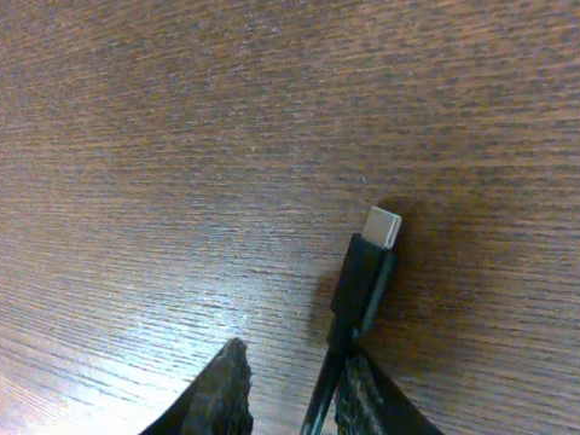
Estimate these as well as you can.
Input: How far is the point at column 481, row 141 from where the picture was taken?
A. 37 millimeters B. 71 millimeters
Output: B. 71 millimeters
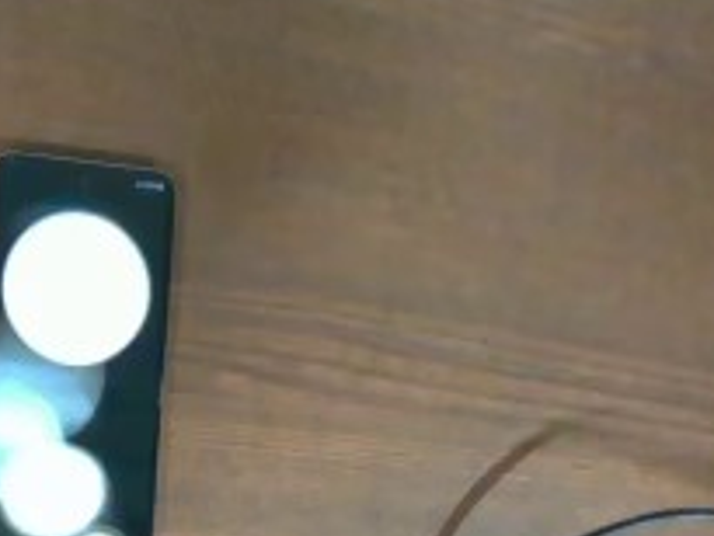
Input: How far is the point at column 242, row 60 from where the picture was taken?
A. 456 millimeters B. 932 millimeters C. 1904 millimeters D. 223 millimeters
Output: A. 456 millimeters
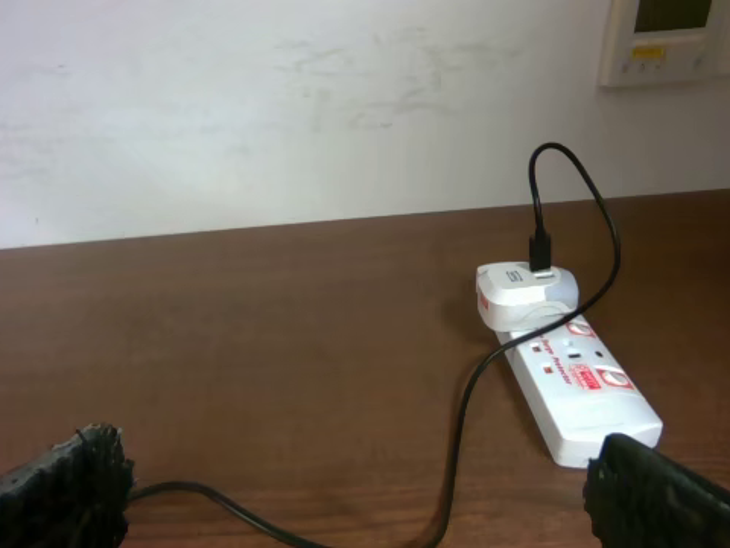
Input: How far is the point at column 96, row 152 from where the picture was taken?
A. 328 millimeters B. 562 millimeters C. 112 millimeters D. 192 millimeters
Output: B. 562 millimeters
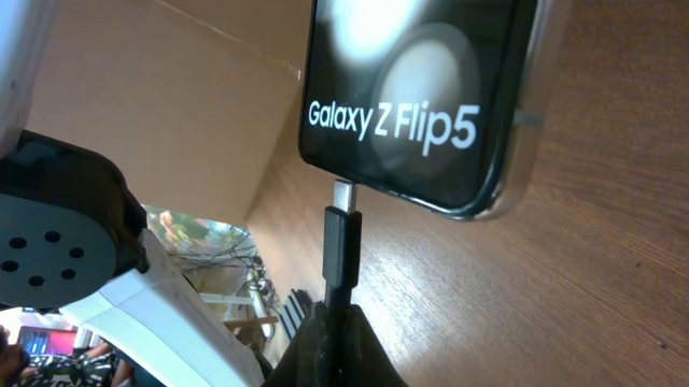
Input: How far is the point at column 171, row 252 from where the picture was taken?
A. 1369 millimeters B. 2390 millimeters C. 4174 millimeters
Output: B. 2390 millimeters
